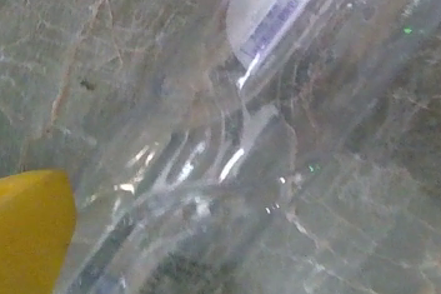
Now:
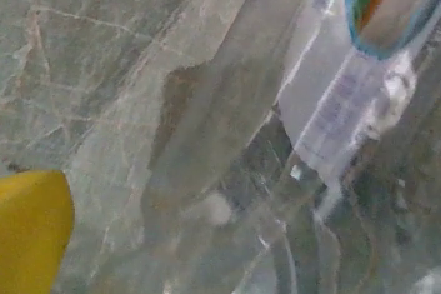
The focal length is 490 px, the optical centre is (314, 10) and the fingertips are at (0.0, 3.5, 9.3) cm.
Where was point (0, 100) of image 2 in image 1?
[78, 38]
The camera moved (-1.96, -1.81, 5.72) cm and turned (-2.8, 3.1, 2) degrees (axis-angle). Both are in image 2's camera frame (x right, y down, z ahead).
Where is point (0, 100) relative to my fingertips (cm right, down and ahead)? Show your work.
Match in image 1: (78, 38)
Lens distortion: small
Corrected for the turn = (78, 38) rotated by (2.8, -3.1, -2) degrees = (46, 23)
Parallax in y = 23 − 100 = -77 px
Pixels from centre = 23 − 10 = 13 px
Depth = (focal length × move down − pixels from centre × move ahead) / parallax = (490 × (-1.81) − 13 × 5.72) / (-77) = (-886.9 − 74.36) / (-77) = -961.26 / (-77) = 12.5 cm
Right of the camera = (x − centre x) × depth / focal length = (0 − 314) × 12.5 / 490 = -8.0 cm
Down from the camera = (y − centre y) × depth / focal length = (100 − 10) × 12.5 / 490 = 2.3 cm
From the fingertips = (right, down, depth) − fingertips = (-8.0, 2.3, 12.5) − (0.0, 3.5, 9.3) = (-8.0, -1.2, 3.2) cm
If I closed now, would that point be between the fingertips? no
